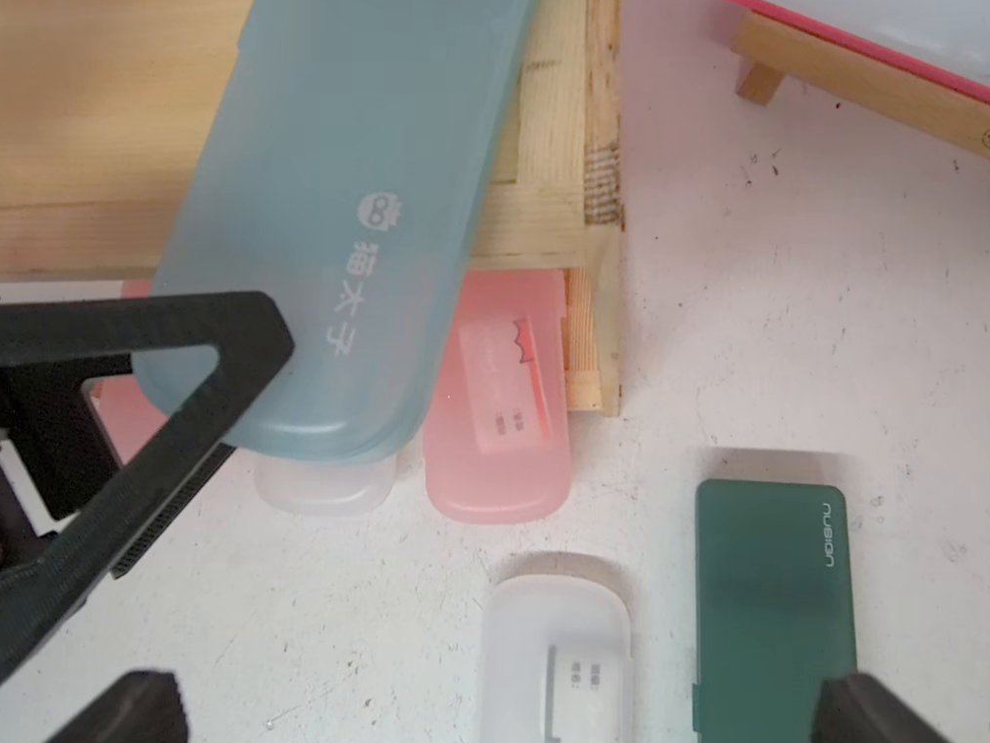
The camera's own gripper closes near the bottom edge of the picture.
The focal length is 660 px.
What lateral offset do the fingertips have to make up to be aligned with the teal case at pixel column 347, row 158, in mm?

Left by 42 millimetres.

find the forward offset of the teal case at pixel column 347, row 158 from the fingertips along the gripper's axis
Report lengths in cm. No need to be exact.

10 centimetres.

